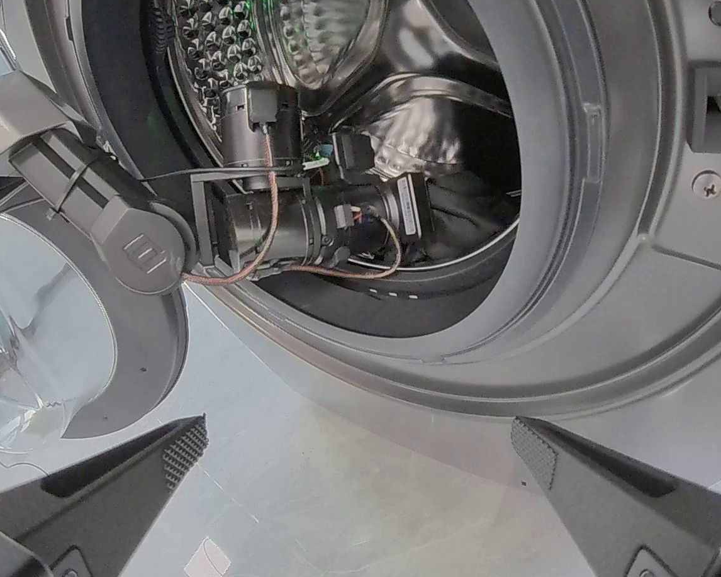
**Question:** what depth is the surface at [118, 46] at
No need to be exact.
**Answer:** roughly 15 cm

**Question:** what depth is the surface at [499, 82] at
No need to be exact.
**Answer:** roughly 29 cm

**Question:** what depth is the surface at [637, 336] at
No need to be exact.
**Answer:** roughly 11 cm

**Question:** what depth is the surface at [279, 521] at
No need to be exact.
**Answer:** roughly 46 cm

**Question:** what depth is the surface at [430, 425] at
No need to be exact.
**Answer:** roughly 30 cm

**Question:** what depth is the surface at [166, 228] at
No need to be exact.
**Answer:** roughly 17 cm

